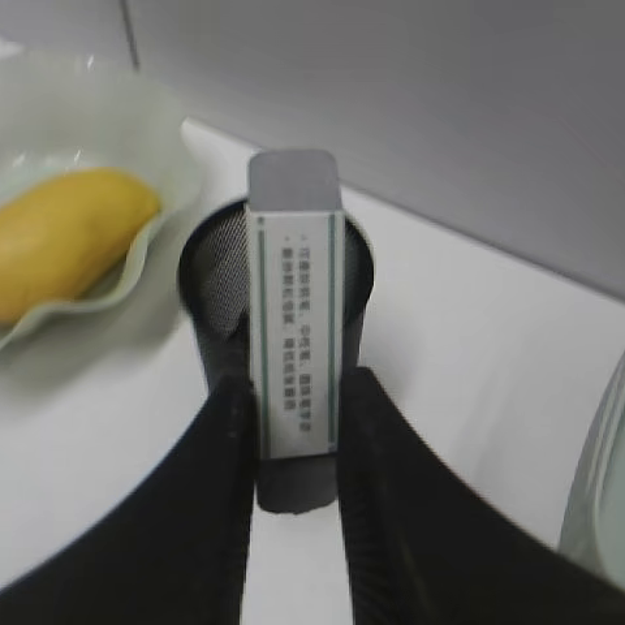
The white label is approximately 0.015 m in width.
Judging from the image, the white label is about 0.041 m long.
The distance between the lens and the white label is 0.105 m.
